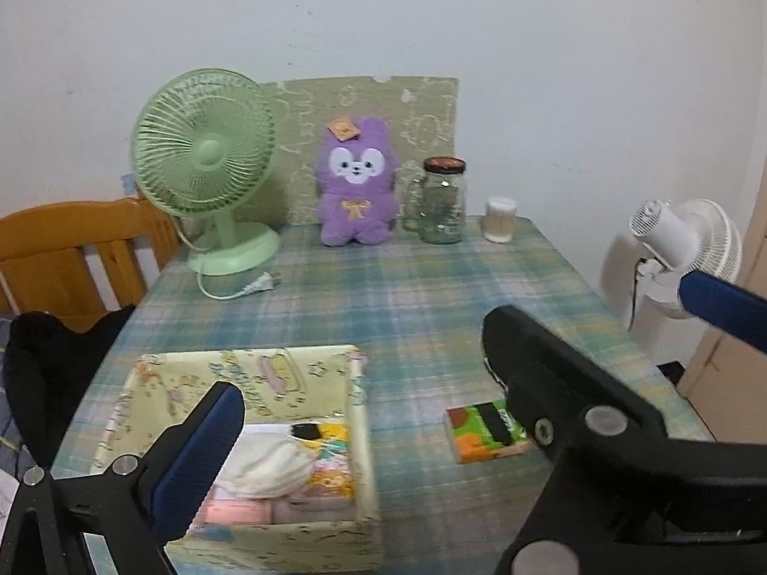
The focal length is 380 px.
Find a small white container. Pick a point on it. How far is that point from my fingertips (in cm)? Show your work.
Where the fingertips would meet: pixel (397, 376), depth ≈ 13.1 cm
Small white container: pixel (499, 220), depth ≈ 65.1 cm
Ahead = object depth − fingertip depth = 65.1 − 13.1 = 52.0 cm
Right of the fingertips ≈ 18.1 cm
Down from the fingertips ≈ -13.6 cm
Straight-line distance = √(ahead² + right² + down²) = √(52.0² + 18.1² + (-13.6)²) = 56.7 cm
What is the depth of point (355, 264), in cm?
60.3
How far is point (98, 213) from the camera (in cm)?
61.5
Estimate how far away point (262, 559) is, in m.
0.18
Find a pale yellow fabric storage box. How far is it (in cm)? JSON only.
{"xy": [247, 542], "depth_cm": 16.8}
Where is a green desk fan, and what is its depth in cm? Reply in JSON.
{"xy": [206, 162], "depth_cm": 43.9}
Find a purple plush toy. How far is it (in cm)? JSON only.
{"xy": [356, 182], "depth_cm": 61.0}
